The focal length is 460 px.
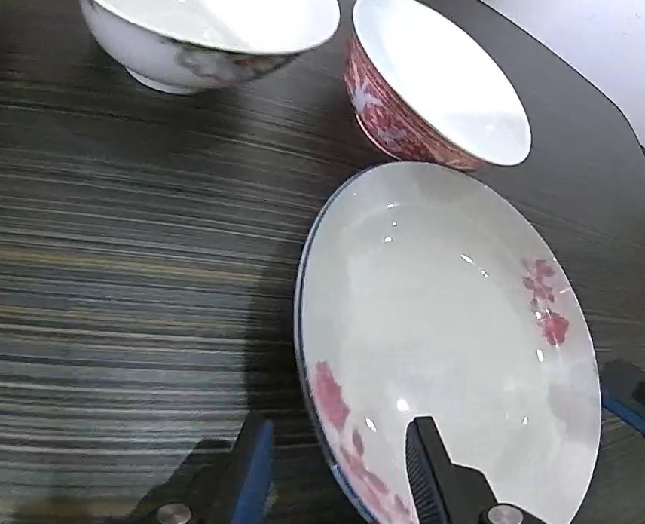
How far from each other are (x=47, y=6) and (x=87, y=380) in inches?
7.06

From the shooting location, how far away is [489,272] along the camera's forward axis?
0.21 meters

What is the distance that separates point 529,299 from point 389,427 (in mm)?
105

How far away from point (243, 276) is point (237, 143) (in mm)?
62

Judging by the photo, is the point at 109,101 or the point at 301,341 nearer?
the point at 301,341

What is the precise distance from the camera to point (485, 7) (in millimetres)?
455

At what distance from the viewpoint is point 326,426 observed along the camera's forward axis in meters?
0.12

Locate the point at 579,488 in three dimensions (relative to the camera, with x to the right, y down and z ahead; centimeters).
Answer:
(11.3, 9.7, 16.2)

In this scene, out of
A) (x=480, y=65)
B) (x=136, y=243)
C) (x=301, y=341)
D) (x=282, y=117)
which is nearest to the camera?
(x=301, y=341)

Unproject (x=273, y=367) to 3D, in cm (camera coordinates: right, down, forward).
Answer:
(-1.7, 3.7, 15.7)

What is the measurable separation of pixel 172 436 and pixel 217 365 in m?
0.03

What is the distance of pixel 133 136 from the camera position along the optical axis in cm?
16.7

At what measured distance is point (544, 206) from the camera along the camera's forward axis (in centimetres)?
30.9

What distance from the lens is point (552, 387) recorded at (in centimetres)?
19.5

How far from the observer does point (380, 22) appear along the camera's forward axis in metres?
0.22

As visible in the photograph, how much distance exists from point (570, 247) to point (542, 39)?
55.4cm

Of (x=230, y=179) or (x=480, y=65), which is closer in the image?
(x=230, y=179)

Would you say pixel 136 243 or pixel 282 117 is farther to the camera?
pixel 282 117

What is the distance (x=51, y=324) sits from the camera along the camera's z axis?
125 millimetres

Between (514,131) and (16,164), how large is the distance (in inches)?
8.89

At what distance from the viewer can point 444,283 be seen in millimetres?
199

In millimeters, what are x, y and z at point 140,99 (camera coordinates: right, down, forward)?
(-76, -70, 176)

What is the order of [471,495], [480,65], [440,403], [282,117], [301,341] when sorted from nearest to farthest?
[471,495], [301,341], [440,403], [282,117], [480,65]
